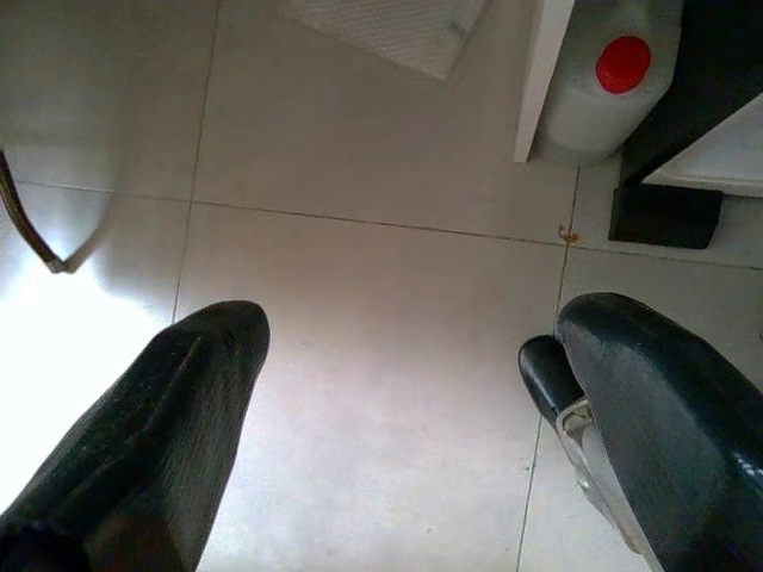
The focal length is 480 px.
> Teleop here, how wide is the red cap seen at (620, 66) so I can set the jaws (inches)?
1.6 inches
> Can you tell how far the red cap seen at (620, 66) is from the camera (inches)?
15.9 inches
